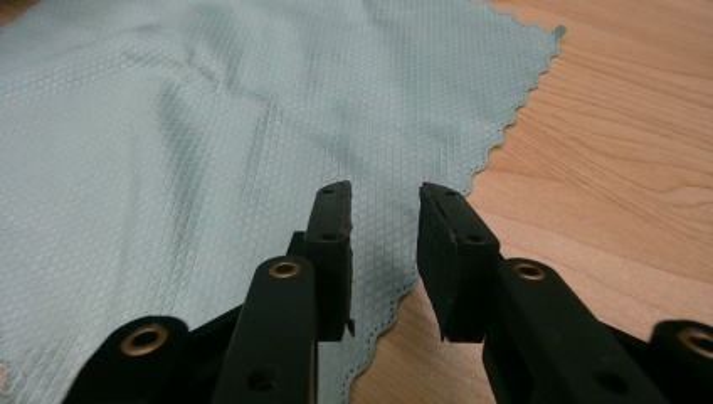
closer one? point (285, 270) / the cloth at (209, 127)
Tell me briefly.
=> Point (285, 270) is closest.
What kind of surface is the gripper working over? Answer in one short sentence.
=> It is a light brown surface with a wood-grain look.
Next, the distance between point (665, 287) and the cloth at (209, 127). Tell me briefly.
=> Estimated: 17.6 centimetres.
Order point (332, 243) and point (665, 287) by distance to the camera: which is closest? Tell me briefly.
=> point (332, 243)
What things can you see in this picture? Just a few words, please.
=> A pale blue-green cloth, a wooden surface and black gripper jaws.
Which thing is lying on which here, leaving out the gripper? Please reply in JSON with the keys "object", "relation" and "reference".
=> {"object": "cloth", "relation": "on", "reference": "wooden surface"}
